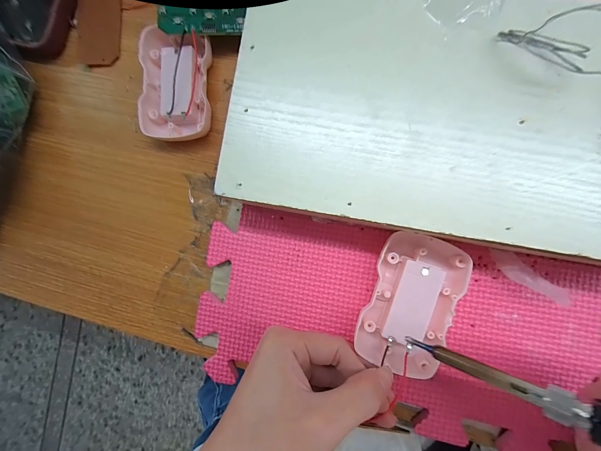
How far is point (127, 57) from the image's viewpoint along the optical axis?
226 millimetres

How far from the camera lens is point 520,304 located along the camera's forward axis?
0.566 feet

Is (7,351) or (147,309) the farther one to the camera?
(7,351)

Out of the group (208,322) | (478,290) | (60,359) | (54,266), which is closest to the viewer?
(478,290)

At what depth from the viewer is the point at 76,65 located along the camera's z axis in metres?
0.23

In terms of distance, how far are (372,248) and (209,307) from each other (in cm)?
13.0

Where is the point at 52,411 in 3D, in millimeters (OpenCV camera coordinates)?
(-981, 737, 1023)

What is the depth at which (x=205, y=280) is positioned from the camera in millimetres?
210

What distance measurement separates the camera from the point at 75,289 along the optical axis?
221 mm

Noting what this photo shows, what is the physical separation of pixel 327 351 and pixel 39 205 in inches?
10.88

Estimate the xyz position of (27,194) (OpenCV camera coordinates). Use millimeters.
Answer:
(-245, -28, 232)

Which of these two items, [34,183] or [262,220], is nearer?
[262,220]

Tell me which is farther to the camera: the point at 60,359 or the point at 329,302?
the point at 60,359

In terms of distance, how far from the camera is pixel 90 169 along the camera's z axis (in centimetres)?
22.4

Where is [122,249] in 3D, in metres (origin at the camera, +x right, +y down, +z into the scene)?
(-0.150, 0.020, 0.218)

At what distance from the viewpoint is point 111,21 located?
0.22 meters

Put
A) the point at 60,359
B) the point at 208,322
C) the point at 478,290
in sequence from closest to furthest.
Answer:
the point at 478,290 < the point at 208,322 < the point at 60,359

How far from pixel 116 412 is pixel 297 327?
126.2 cm

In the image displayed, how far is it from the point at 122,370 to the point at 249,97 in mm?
1273

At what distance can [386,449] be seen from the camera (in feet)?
0.66

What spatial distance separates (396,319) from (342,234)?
6.6cm

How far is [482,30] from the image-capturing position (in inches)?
5.39

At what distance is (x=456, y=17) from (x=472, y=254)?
0.467ft
